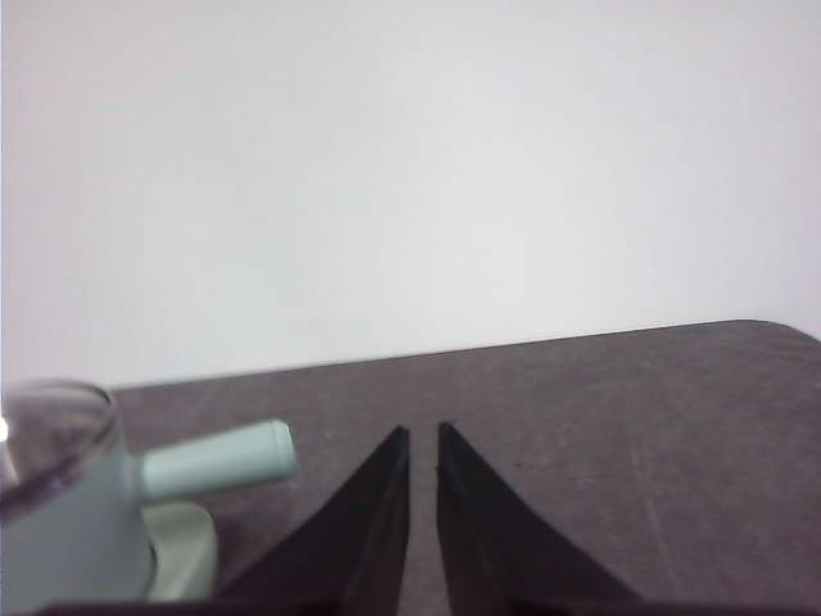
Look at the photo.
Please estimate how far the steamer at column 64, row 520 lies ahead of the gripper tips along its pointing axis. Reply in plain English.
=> In the pointing direction, the distance still to close between the jaws and the steamer at column 64, row 520 is 9.6 centimeters.
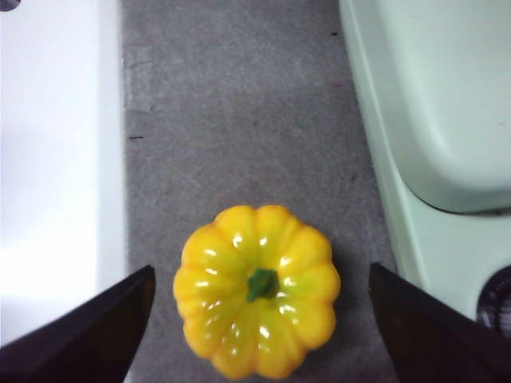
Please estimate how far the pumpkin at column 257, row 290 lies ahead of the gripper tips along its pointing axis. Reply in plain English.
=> In the pointing direction, the distance still to close between the jaws and the pumpkin at column 257, row 290 is 2.1 centimeters.
